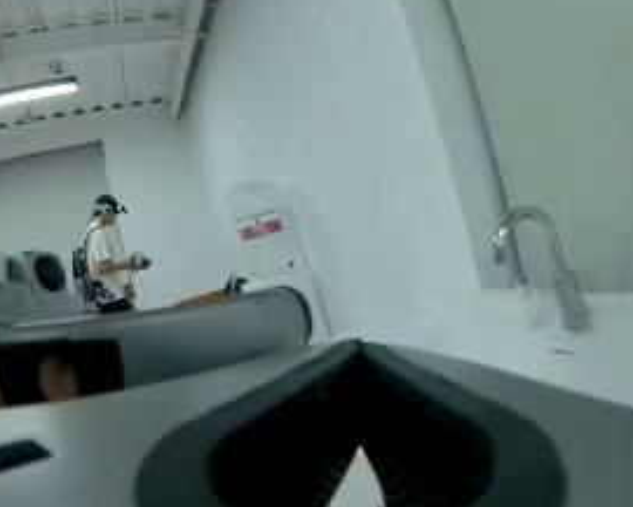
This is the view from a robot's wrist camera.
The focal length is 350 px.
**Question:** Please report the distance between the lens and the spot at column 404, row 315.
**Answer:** roughly 95.2 cm

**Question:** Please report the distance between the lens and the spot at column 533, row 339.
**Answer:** roughly 61.9 cm

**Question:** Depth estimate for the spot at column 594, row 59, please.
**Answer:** roughly 51.8 cm

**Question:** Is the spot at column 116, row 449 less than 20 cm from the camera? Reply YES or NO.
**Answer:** YES

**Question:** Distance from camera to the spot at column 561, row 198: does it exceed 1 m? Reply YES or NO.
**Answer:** NO

